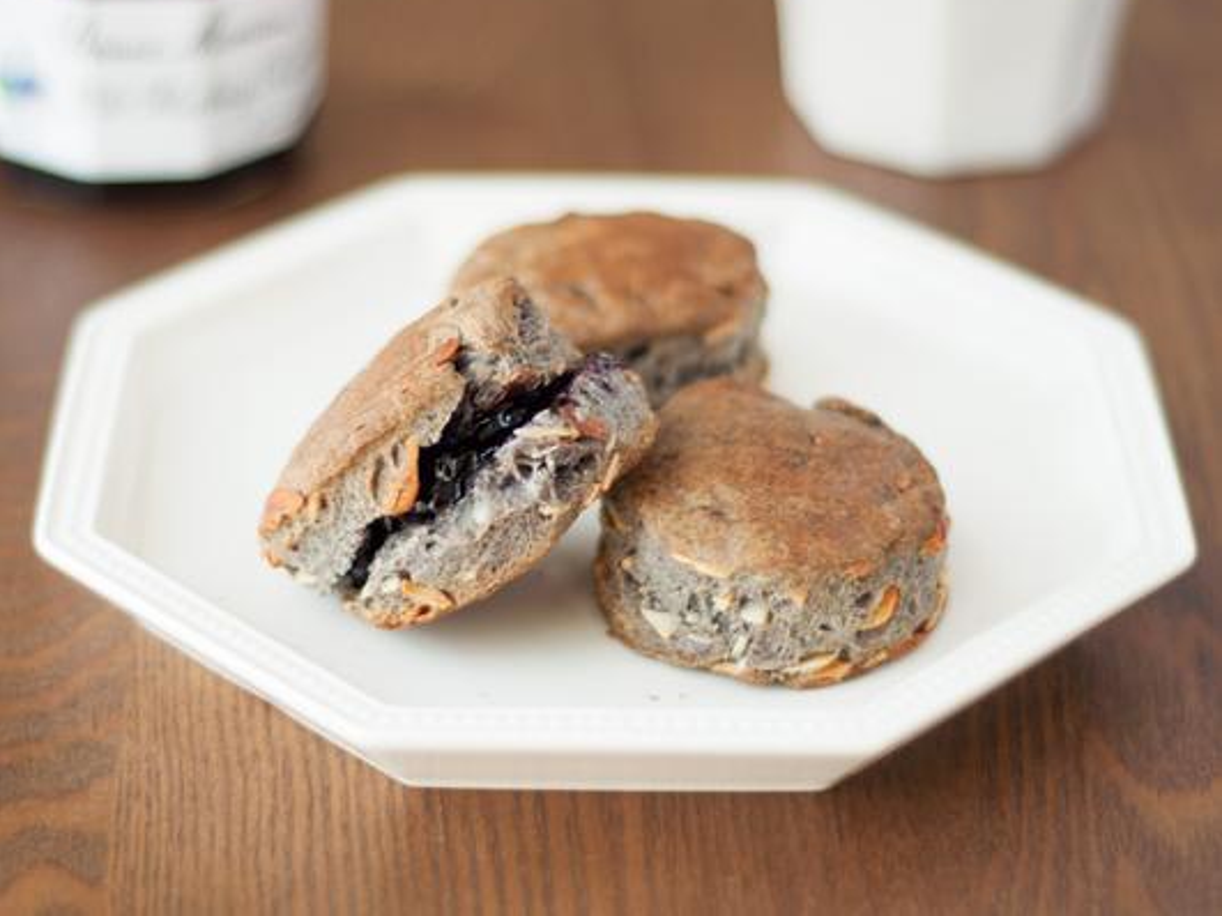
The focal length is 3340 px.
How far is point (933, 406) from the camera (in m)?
0.629
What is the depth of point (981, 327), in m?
0.645
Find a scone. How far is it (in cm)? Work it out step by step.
Position in the image: (452, 459)
Opposite edges: (295, 574), (608, 357)
Span in the image = √((608 - 295)² + (574 - 357)²) = 381 px
Physical span ≈ 6.2 cm
Depth = focal length × physical span / span in the image = 3340 × 6.2 / 381 = 54.4 cm
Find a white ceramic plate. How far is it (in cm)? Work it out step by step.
Position in the image: (541, 645)
Opposite edges: (44, 489), (1177, 489)
Span in the image = 1177 - 44 = 1133 px
Physical span ≈ 20.3 cm
Depth = focal length × physical span / span in the image = 3340 × 20.3 / 1133 = 59.8 cm
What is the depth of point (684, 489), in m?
0.553
